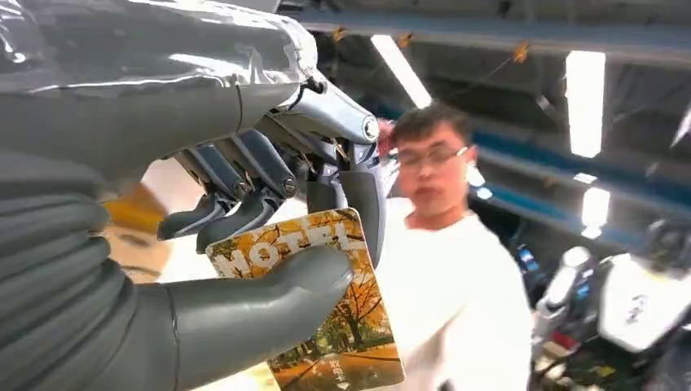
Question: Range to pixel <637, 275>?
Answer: I'd estimate 1505 mm.

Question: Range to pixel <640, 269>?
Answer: I'd estimate 1507 mm.

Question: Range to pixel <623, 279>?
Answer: I'd estimate 1527 mm.

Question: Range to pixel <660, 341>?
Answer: I'd estimate 1423 mm.

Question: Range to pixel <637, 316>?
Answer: I'd estimate 1456 mm.

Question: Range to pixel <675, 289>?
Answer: I'd estimate 1421 mm.

